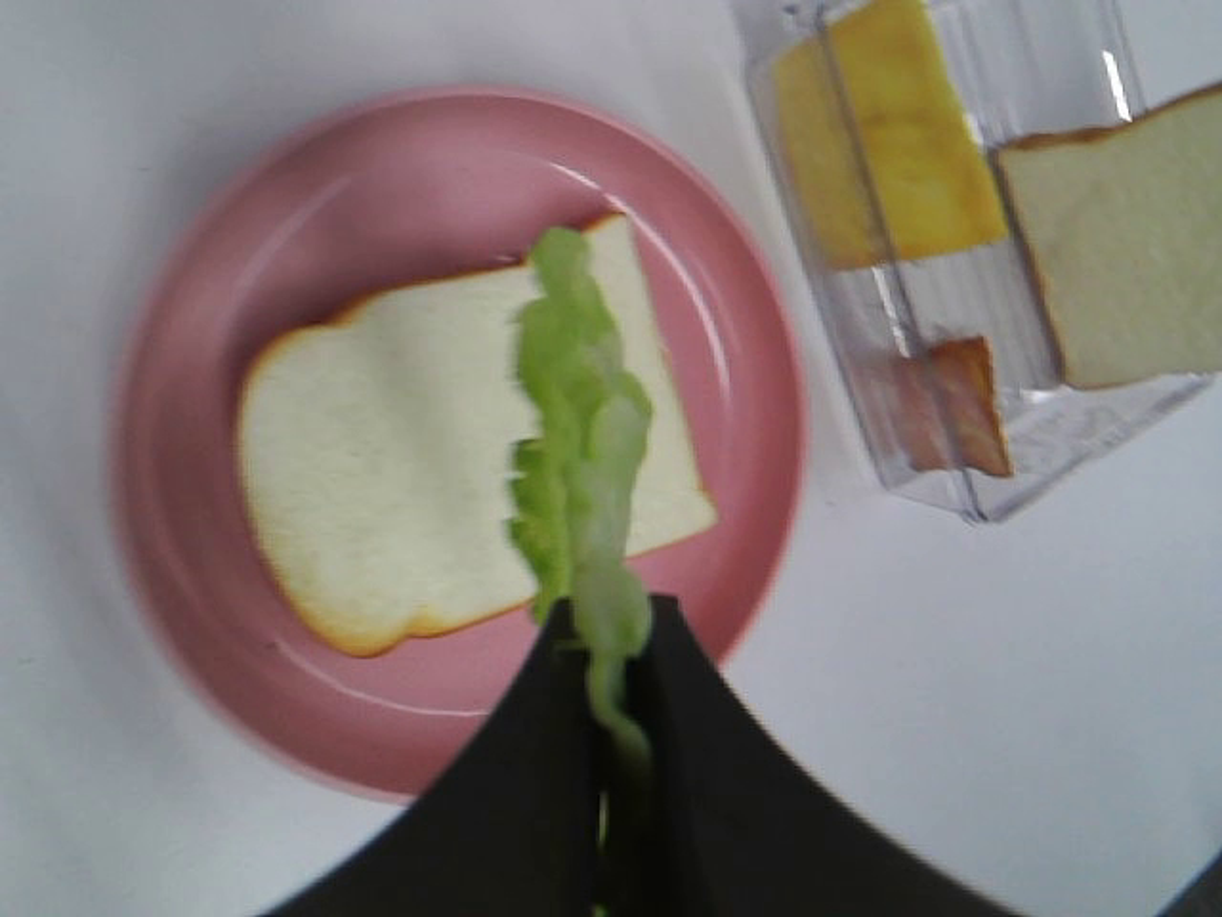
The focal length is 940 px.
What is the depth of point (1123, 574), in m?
0.43
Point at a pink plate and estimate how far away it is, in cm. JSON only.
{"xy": [417, 186], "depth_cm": 28.9}
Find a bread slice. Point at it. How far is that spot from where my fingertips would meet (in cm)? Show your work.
Where the fingertips would meet: at (606, 664), depth ≈ 12.1 cm
Bread slice: at (1117, 205), depth ≈ 35.1 cm
Ahead = object depth - fingertip depth = 35.1 - 12.1 = 23.0 cm
Right of the fingertips ≈ 18.9 cm
Down from the fingertips ≈ -11.0 cm
Total distance = √(ahead² + right² + down²) = √(23.0² + 18.9² + (-11.0)²) = 31.7 cm
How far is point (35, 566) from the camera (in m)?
0.26
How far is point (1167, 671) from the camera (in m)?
0.44
